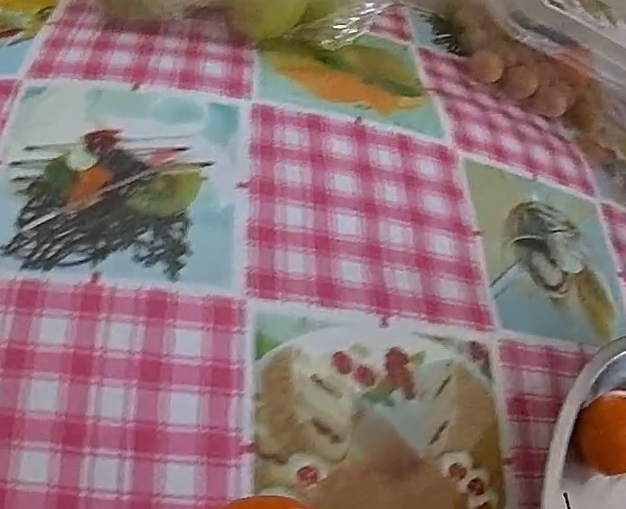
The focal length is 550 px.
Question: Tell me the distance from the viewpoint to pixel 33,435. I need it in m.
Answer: Approximately 0.166 m

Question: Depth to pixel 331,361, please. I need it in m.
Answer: Approximately 0.219 m

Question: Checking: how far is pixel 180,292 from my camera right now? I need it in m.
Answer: Approximately 0.215 m

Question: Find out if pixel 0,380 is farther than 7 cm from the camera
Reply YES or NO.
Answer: YES

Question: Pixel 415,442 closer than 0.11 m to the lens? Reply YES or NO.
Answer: NO

